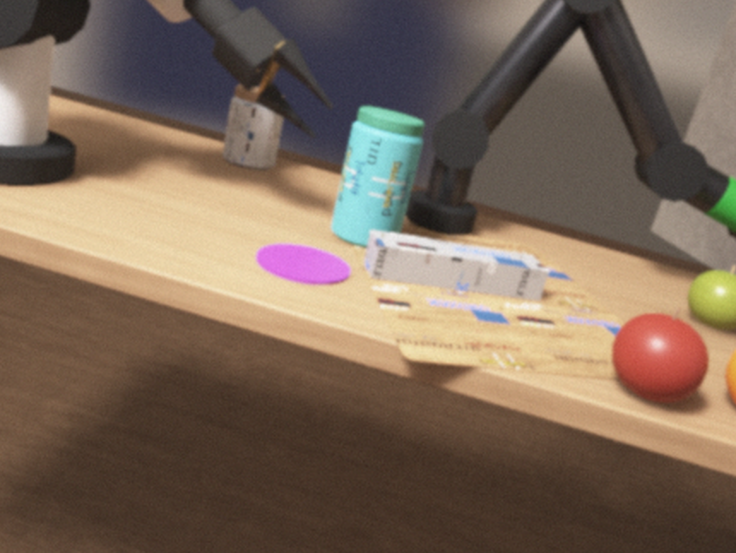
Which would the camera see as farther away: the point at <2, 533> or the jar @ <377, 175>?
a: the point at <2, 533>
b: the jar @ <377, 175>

a

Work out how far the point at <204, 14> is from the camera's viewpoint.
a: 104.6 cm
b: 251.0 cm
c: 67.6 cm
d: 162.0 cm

c

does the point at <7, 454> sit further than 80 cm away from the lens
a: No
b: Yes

b

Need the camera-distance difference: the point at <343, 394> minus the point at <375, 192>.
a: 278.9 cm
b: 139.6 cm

b

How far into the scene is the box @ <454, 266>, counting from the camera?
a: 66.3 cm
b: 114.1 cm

a

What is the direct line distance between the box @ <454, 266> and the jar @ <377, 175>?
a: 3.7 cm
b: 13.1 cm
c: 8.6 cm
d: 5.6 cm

b

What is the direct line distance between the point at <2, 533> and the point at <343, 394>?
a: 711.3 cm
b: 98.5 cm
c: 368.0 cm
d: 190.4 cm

b

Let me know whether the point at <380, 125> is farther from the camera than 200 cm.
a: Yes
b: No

b

